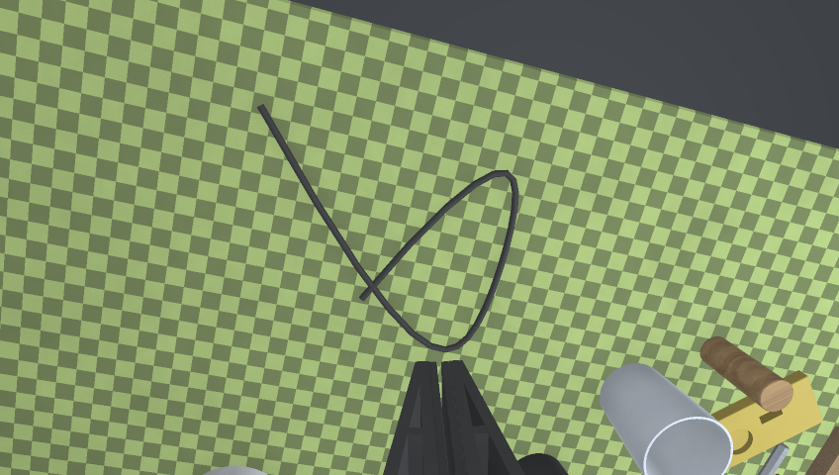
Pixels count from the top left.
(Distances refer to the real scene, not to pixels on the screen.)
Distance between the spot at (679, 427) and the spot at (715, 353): 0.067 metres
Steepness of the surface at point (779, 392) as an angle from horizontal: 0°
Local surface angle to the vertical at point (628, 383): 4°
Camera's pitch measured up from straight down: 16°
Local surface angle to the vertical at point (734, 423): 90°
